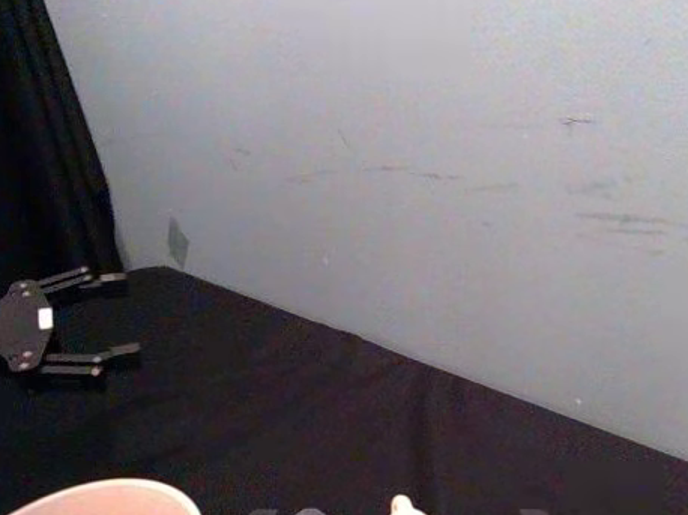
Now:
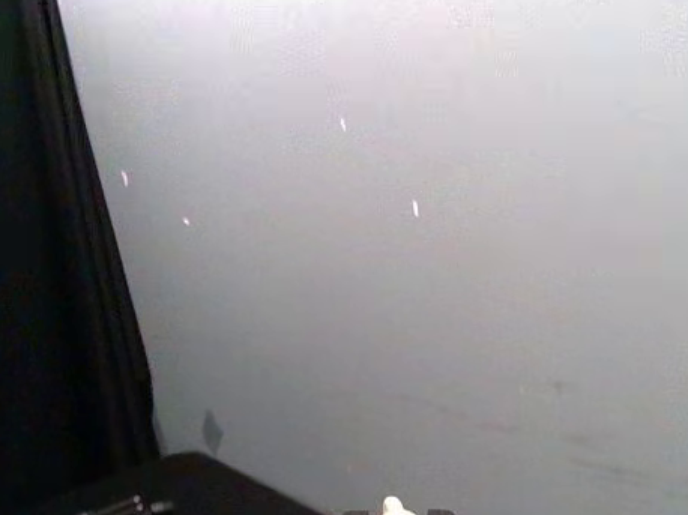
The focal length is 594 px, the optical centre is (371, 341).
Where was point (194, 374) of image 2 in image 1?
[153, 177]
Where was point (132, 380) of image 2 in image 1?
[87, 191]
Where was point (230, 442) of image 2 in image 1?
[197, 251]
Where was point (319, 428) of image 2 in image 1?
[292, 219]
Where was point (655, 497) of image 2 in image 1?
[672, 246]
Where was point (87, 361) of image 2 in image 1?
[34, 167]
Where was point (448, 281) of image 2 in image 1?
[443, 3]
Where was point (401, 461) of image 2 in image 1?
[383, 244]
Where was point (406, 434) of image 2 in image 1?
[388, 211]
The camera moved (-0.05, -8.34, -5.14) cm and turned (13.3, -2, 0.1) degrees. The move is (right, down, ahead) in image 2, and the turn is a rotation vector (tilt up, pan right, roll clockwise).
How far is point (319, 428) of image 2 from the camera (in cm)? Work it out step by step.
Same point in image 1: (292, 219)
Lens distortion: small
With the camera's turn undone = (292, 219) rotated by (-13.3, 2, -0.1) degrees = (314, 359)
Parallax in y = 359 - 428 = -69 px
Pixels from centre = 359 - 341 = 18 px
Depth = (focal length × move down - pixels from centre × move ahead) / parallax = (594 × (-8.34) - 18 × (-5.14)) / (-69) = (-4953.96 - (-92.52)) / (-69) = -4861.44 / (-69) = 70.5 cm
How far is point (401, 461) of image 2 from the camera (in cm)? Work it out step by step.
Same point in image 1: (383, 244)
Lens distortion: small
With the camera's turn undone = (383, 244) rotated by (-13.3, 2, -0.1) degrees = (404, 383)
Parallax in y = 383 - 461 = -78 px
Pixels from centre = 383 - 341 = 42 px
Depth = (focal length × move down - pixels from centre × move ahead) / parallax = (594 × (-8.34) - 42 × (-5.14)) / (-78) = (-4953.96 - (-215.88)) / (-78) = -4738.08 / (-78) = 60.7 cm
